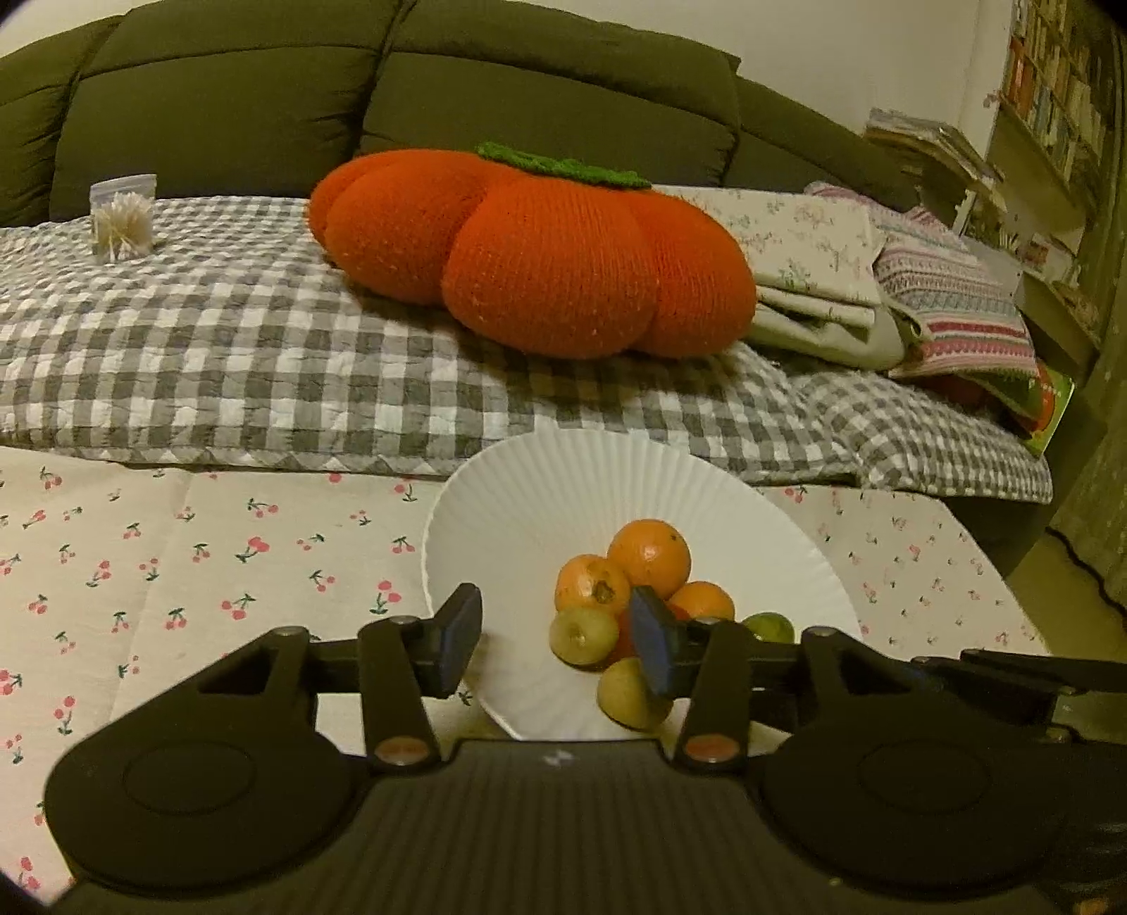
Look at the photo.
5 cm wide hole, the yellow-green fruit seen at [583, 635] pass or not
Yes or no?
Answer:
yes
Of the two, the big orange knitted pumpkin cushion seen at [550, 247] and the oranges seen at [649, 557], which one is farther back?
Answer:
big orange knitted pumpkin cushion
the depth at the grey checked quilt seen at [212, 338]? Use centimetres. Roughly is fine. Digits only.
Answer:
26
